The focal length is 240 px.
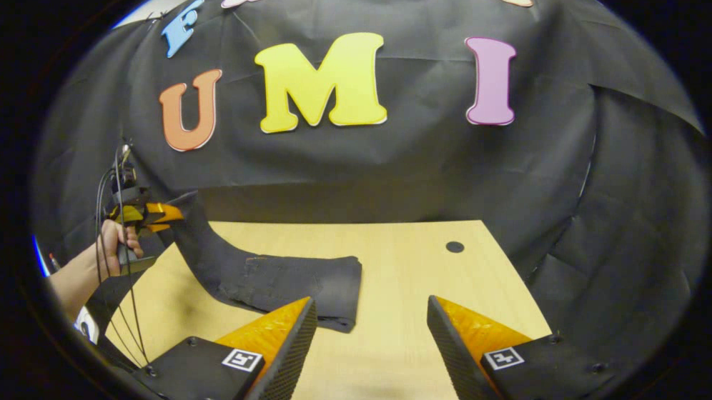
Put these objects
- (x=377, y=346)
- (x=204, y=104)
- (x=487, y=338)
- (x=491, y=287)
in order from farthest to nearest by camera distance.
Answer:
(x=204, y=104)
(x=491, y=287)
(x=377, y=346)
(x=487, y=338)

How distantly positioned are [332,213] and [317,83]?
1.601ft

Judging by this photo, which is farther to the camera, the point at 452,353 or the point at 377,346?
the point at 377,346

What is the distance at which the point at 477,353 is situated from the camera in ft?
0.229

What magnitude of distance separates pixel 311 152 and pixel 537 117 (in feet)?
2.488

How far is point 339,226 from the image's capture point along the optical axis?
809 millimetres

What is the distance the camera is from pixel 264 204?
2.631 ft

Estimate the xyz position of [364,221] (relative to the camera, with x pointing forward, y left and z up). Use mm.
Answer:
(804, -31, -84)

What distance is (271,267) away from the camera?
586mm

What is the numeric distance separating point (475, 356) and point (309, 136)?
2.307 feet

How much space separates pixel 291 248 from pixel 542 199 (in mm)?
902

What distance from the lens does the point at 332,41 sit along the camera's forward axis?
1.757 ft

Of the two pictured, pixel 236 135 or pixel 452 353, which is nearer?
pixel 452 353

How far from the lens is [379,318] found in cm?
44.9

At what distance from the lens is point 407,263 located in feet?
1.987

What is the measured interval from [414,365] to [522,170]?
718 millimetres

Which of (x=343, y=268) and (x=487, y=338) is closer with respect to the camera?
(x=487, y=338)

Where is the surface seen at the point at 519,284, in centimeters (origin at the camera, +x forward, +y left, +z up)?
(46.2, -43.3, -25.4)

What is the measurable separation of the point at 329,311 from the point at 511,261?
778 millimetres

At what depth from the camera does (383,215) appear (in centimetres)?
78.4

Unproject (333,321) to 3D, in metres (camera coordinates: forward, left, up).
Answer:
(0.436, 0.053, -0.297)

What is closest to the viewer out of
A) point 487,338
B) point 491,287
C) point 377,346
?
point 487,338

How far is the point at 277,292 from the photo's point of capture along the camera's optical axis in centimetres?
49.8
